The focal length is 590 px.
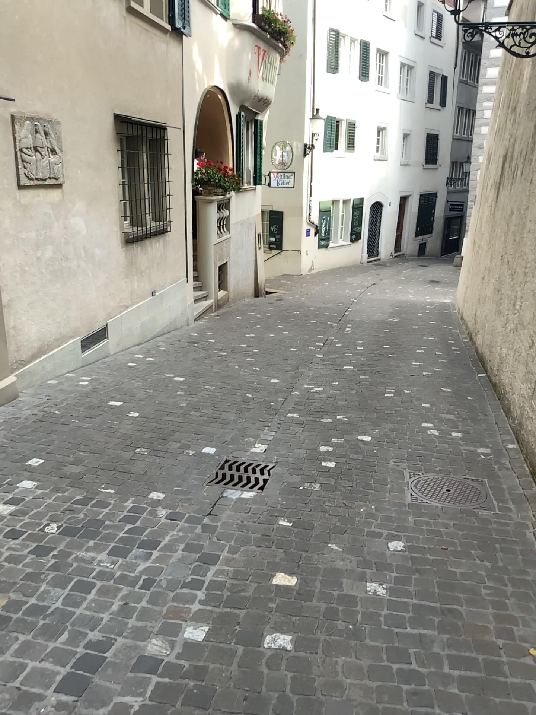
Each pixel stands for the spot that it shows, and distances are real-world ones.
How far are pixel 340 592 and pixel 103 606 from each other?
1.01 metres

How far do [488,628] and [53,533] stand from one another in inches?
81.1

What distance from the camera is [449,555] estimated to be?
295 centimetres

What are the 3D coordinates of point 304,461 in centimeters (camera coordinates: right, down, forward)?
(26, 78, 416)

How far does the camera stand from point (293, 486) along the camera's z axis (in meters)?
3.74

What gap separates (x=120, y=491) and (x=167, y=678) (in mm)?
1576

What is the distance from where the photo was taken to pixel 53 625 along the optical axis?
2301mm

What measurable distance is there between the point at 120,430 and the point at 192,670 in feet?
8.61

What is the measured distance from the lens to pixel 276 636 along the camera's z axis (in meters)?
2.30

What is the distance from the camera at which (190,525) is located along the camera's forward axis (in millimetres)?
3178

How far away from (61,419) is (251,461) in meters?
1.62

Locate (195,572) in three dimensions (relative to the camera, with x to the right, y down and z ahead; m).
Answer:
(-0.33, 1.02, 2.73)

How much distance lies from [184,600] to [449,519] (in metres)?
1.62

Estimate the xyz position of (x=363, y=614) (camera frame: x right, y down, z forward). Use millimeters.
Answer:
(395, 1090, 2447)

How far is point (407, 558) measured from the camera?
2912mm

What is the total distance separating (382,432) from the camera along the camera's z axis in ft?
15.4

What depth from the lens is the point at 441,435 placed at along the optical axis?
468 cm

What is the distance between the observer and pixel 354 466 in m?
4.08
